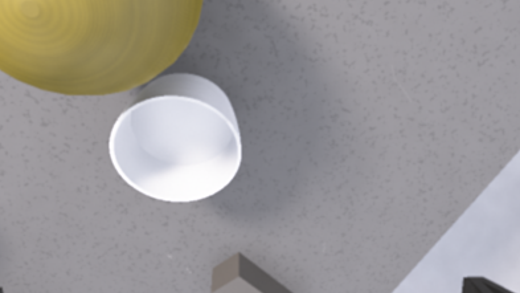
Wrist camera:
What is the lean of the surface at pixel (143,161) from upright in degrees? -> 8°
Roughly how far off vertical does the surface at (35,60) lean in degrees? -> 67°
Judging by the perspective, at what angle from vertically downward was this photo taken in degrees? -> 35°
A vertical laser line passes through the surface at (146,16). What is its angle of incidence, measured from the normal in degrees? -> 38°
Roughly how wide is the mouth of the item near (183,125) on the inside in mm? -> 47mm
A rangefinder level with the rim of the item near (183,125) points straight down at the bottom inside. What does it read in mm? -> 20mm
